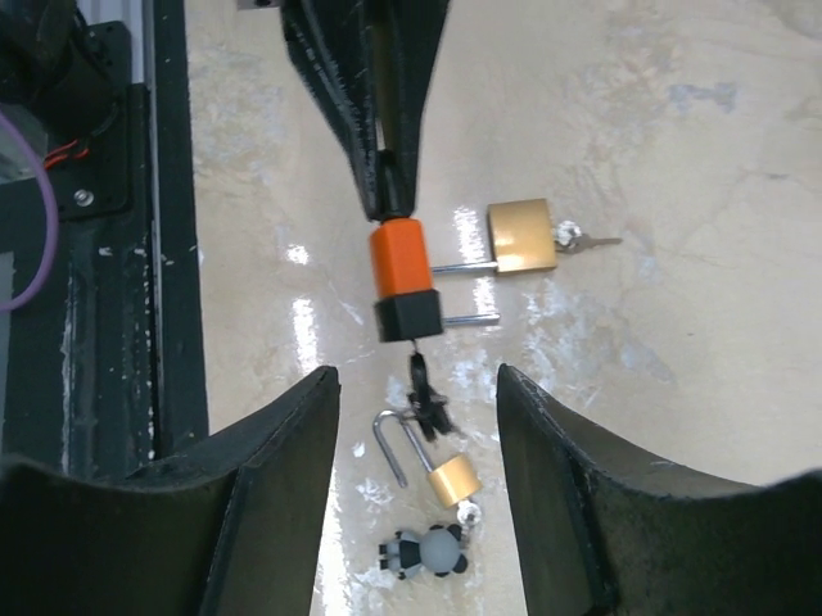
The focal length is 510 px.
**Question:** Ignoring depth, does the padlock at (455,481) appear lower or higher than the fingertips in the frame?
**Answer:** lower

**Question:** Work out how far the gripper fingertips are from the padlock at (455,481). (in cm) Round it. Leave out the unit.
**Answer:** 21

